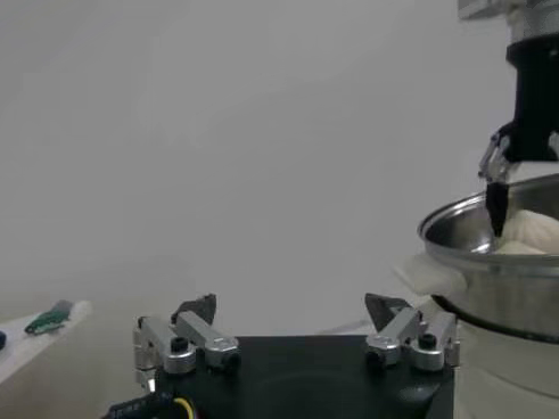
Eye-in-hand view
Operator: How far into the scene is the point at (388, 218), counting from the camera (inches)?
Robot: 26.8
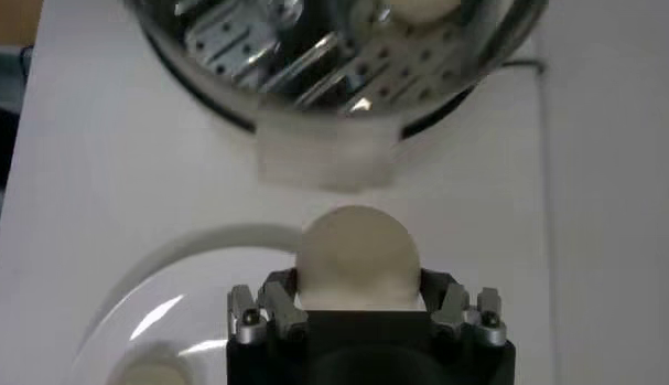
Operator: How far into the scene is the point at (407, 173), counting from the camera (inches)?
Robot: 16.5
